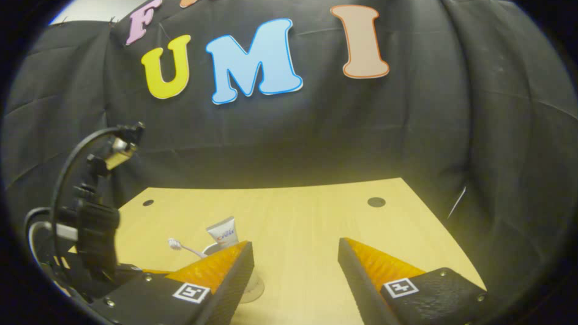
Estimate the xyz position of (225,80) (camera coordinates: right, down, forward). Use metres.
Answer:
(-0.241, -0.347, 0.652)

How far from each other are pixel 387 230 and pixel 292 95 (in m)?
0.519

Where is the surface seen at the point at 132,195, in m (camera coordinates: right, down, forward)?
(-0.957, 0.234, 0.907)

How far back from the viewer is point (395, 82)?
501 mm

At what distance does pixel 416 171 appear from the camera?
57.3 cm

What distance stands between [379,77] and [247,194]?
628mm

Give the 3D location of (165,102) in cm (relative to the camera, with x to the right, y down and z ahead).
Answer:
(-56.4, -30.4, 72.6)

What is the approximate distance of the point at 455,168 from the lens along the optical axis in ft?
1.668

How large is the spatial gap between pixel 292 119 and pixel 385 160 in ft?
1.156

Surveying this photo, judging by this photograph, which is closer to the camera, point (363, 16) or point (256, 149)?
point (363, 16)

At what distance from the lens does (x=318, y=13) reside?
46.3 cm

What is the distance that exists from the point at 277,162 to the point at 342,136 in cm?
25.4

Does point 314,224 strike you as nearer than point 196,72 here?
Yes

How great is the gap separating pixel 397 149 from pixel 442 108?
232 mm

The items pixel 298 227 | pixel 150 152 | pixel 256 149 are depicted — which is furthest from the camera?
pixel 150 152

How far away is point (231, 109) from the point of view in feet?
2.244

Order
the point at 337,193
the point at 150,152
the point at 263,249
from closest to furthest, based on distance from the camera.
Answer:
the point at 263,249, the point at 337,193, the point at 150,152

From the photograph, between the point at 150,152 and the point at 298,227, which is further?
the point at 150,152

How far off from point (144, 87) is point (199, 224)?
2.630 feet

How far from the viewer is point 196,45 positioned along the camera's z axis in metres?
0.617

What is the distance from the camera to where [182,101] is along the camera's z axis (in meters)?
0.717

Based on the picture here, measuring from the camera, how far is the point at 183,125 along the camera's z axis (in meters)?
0.751

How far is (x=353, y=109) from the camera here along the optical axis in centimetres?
57.2
